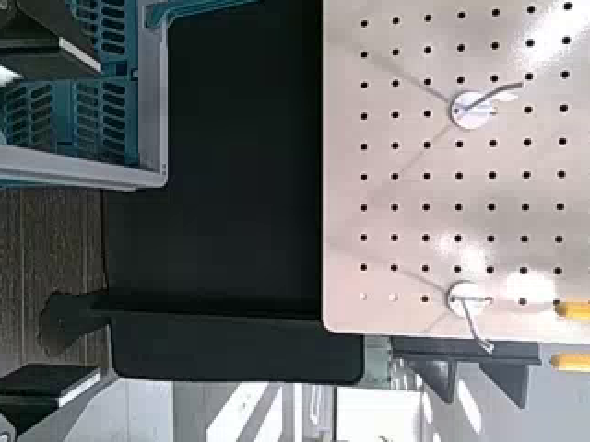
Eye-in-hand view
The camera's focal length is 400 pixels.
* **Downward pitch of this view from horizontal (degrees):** 80 degrees
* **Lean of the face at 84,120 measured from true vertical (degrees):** 82 degrees
